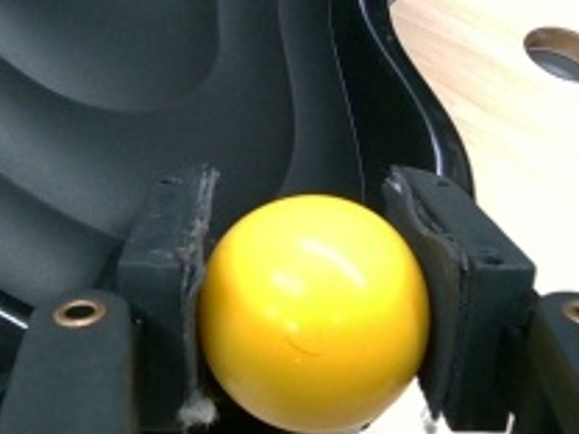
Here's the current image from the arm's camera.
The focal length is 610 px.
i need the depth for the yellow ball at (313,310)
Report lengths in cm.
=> Roughly 8.0 cm from the viewpoint.
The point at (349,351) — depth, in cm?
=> 8.0 cm, roughly.
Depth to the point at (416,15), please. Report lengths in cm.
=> Roughly 36.1 cm from the viewpoint.
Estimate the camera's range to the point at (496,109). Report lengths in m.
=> Depth: 0.318 m.
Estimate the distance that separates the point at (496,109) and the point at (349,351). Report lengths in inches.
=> Looks like 10.6 in.
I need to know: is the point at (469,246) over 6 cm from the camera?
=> Yes.
